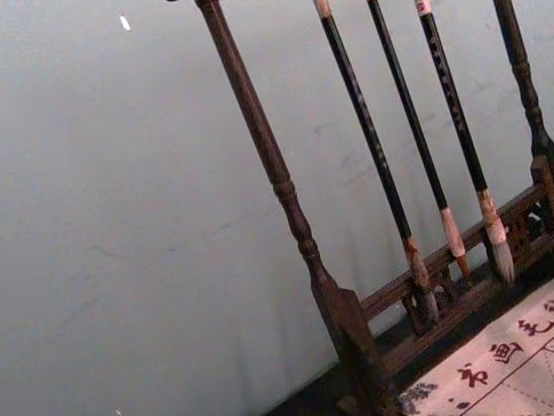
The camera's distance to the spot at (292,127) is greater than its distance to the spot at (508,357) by 2.4 inches.
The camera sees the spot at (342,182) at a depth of 16.2 inches.
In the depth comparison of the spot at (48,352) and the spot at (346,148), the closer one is the spot at (48,352).
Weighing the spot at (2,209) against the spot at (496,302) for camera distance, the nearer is the spot at (2,209).
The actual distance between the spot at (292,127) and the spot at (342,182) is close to 2.7 inches.
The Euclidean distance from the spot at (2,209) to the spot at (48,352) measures 4.5 inches.
